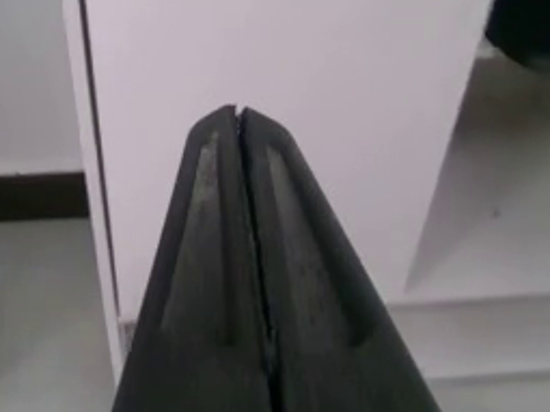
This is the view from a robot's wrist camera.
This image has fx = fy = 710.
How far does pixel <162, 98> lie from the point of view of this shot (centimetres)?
Approx. 50.7 centimetres.

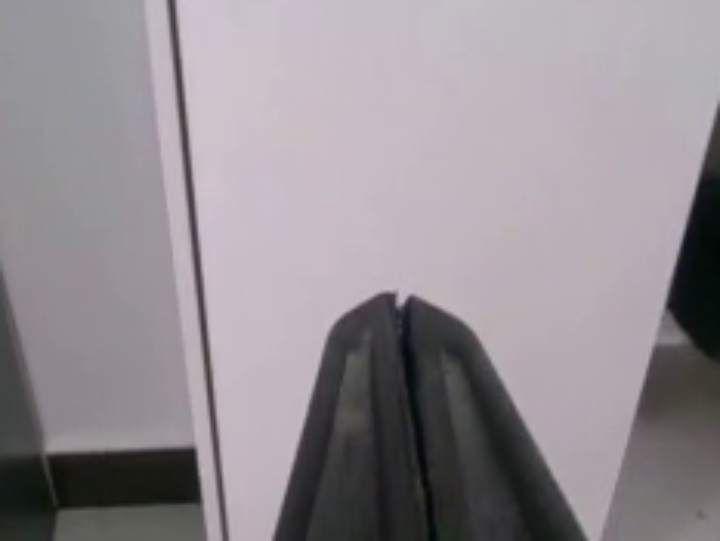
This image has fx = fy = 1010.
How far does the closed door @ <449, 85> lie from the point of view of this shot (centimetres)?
Approx. 51.2 centimetres.

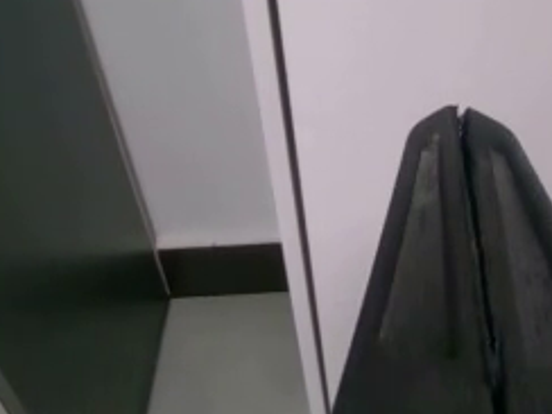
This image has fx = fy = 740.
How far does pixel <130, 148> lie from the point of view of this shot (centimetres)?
Approx. 76.6 centimetres.

